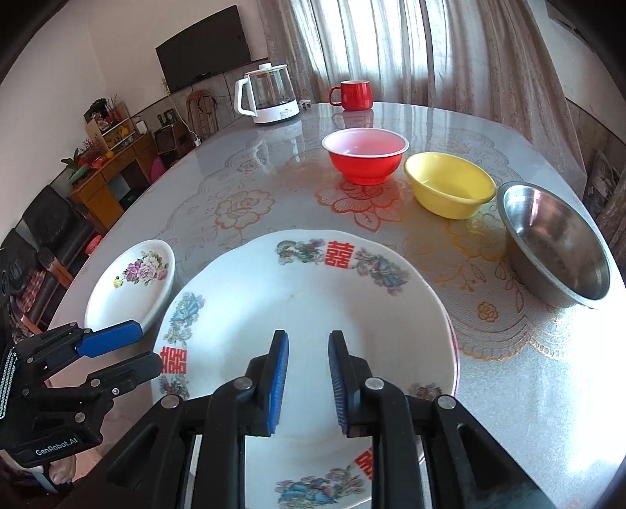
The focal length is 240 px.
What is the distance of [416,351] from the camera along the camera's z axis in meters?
0.130

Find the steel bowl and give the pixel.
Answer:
[556,243]

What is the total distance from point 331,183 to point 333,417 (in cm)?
28.3

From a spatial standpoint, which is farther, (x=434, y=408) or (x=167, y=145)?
(x=167, y=145)

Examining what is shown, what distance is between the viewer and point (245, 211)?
12.08 inches

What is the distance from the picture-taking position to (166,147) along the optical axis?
200.8 cm

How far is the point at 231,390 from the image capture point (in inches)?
2.84

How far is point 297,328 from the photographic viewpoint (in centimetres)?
17.8

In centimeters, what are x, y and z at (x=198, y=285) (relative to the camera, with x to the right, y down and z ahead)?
(-8.9, 0.9, 18.1)

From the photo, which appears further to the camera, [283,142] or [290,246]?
[283,142]

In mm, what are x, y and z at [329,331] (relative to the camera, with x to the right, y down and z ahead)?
(16, 42, 172)

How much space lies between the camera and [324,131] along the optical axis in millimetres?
458

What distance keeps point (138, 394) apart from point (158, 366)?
94 mm

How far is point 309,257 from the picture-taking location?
19.0 centimetres

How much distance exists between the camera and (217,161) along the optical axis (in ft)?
1.503

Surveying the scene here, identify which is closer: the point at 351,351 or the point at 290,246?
the point at 351,351

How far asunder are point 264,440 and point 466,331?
171 millimetres

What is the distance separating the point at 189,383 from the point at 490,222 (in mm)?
345
